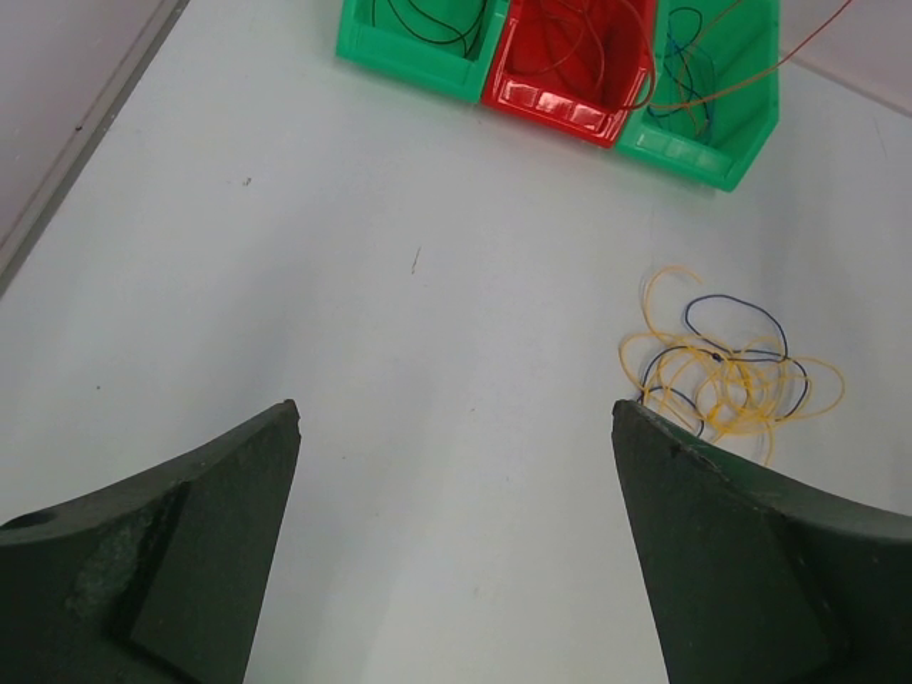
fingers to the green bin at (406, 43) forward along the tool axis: 37.5 cm.
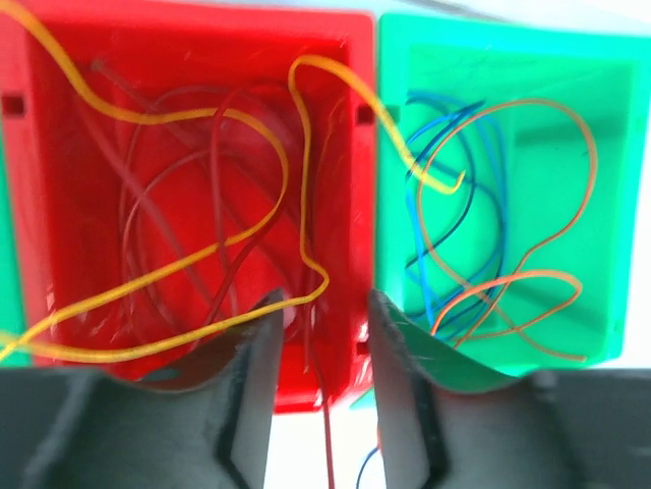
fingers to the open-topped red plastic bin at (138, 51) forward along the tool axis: 6.6 cm.
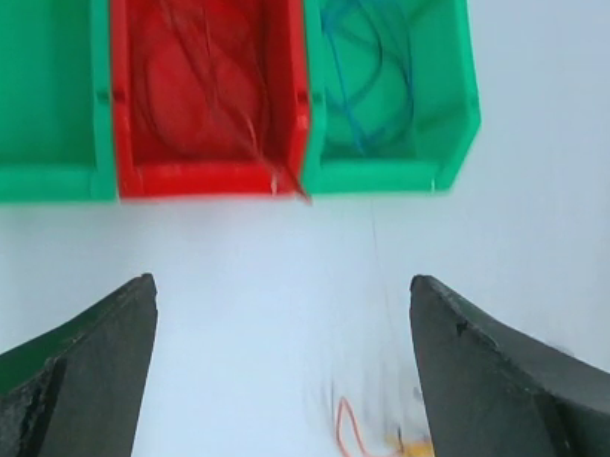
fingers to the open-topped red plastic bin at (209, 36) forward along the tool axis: 30.5 cm.
